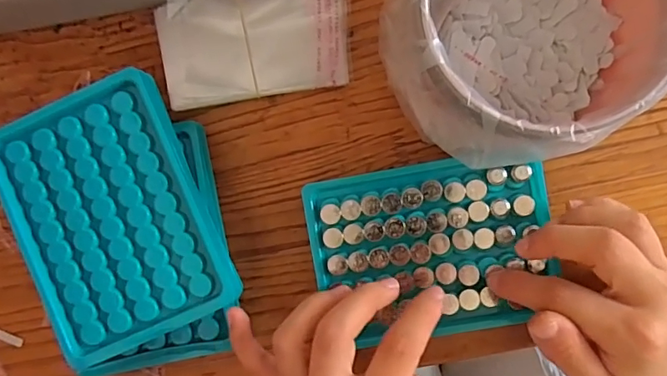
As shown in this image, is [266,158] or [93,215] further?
[266,158]

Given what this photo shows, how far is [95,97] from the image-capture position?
0.262 meters

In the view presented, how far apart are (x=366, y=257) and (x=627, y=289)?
0.127 metres

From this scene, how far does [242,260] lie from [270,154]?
6.5 centimetres

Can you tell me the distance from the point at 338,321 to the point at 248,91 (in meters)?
0.146

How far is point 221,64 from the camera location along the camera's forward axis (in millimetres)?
292

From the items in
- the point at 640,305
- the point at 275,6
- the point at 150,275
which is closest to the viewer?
the point at 640,305

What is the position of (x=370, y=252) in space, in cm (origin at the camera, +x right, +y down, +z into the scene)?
(2.1, 3.6, 27.5)

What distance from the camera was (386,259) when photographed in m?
0.274

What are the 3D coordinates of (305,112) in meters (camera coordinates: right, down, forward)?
(-0.016, -0.045, 0.299)

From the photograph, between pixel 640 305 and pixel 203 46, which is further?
pixel 203 46

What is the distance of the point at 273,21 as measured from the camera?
0.291 meters

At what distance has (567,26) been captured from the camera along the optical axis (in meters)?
0.261

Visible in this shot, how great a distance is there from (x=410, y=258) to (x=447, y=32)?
12.5 centimetres

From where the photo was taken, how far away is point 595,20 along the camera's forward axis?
260mm

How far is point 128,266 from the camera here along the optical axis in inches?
10.28

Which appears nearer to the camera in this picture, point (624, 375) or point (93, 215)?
point (624, 375)

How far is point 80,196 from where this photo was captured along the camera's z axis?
0.862 ft

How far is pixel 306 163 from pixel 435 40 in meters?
0.115

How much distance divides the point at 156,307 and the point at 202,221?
0.050 metres

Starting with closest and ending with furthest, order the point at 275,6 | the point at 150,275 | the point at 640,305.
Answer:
the point at 640,305
the point at 150,275
the point at 275,6

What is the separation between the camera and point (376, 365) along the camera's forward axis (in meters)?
0.221

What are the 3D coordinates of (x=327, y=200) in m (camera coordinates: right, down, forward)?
(-0.003, 0.007, 0.281)
